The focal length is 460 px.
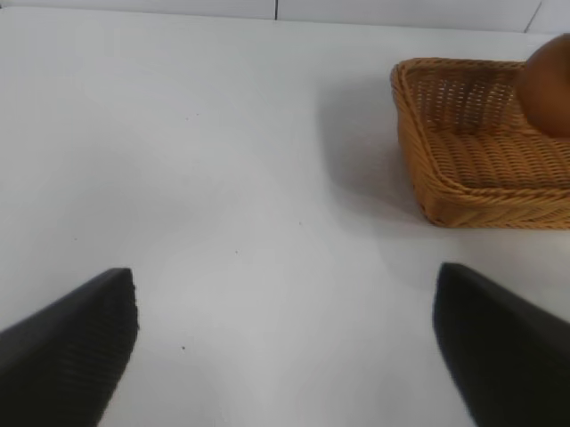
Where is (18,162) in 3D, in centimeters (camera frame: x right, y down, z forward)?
(-27.4, -4.0, 46.7)

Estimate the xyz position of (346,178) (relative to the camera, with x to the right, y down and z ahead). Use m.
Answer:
(0.059, -0.025, 0.490)

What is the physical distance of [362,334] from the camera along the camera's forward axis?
379 millimetres

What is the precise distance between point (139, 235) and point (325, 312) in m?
0.183

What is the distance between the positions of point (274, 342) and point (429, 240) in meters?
0.182

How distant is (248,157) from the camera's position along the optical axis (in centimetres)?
49.8

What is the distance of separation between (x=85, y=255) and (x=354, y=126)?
12.62 inches

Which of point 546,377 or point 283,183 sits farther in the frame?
point 283,183

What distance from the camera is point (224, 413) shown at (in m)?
0.333

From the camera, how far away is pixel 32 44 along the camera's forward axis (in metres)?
0.591

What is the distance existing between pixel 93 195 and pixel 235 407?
0.806ft

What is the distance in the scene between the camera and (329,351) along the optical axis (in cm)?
36.8

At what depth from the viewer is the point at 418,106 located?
515 mm

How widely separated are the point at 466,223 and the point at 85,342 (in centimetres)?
39.6

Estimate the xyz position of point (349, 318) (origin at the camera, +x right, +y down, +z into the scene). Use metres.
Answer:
(0.049, 0.099, 0.387)

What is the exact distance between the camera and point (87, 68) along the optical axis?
22.51 inches

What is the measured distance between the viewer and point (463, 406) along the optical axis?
0.350 metres

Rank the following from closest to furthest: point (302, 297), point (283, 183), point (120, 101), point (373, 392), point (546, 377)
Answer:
1. point (546, 377)
2. point (373, 392)
3. point (302, 297)
4. point (283, 183)
5. point (120, 101)

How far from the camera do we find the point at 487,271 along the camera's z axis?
428mm

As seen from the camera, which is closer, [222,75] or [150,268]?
[150,268]

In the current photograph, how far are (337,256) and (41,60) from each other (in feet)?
1.453

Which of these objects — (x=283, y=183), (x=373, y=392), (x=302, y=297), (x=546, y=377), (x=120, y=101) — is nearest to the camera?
(x=546, y=377)
